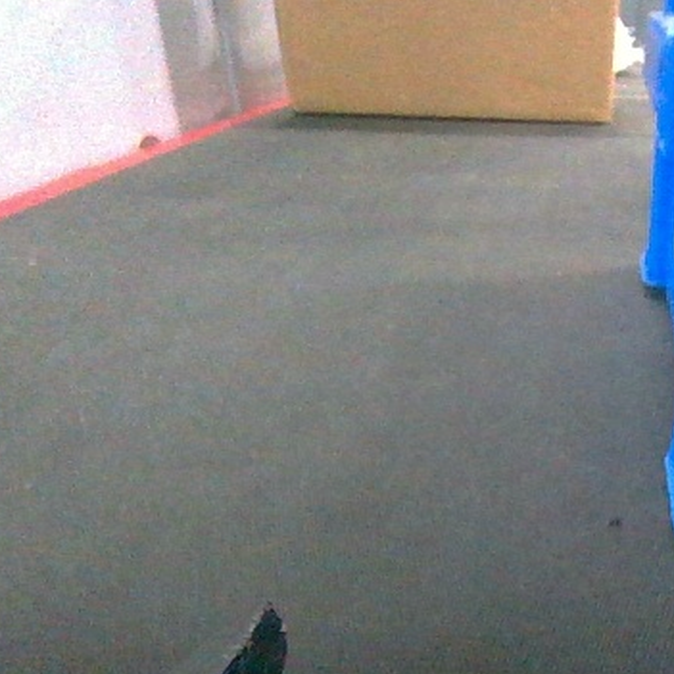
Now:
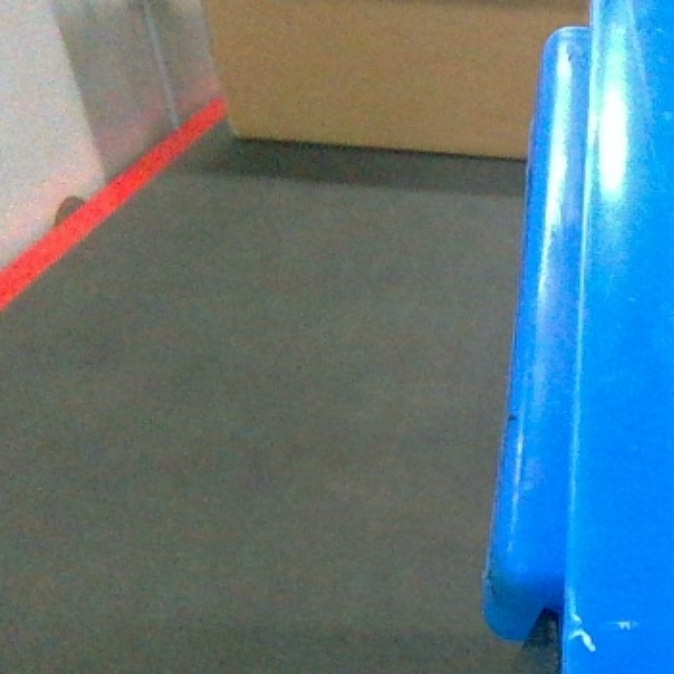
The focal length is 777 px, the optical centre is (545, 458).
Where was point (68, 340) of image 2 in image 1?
[166, 192]
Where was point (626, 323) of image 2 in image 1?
out of view
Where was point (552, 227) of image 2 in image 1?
moved
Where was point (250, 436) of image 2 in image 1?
[343, 224]
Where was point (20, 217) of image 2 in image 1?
[113, 137]
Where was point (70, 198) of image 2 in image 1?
[151, 137]
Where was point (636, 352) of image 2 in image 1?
out of view
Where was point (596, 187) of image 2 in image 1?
out of view
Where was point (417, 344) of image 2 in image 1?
[481, 191]
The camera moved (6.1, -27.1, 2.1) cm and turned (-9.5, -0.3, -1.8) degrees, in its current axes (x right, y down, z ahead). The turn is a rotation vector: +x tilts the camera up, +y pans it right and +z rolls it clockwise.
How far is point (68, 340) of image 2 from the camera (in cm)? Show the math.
Same point in image 1: (166, 192)
Lens distortion: small
Corrected for the turn = (166, 192) rotated by (9.5, 0.3, 1.8) degrees = (153, 26)
Shift in y = 26 - 340 = -314 px
Pixels from centre = 26 - 458 = -432 px
Depth = (focal length · move down - pixels from centre · move ahead) / shift = (777 · (-27.1) - (-432) · 2.1) / (-314) = (-21056.7 - (-907.2)) / (-314) = -20149.5 / (-314) = 64.2 cm
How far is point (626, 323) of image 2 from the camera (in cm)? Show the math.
Same point in image 1: out of view, so can't triangulate
Depth ≈ 9.2 cm
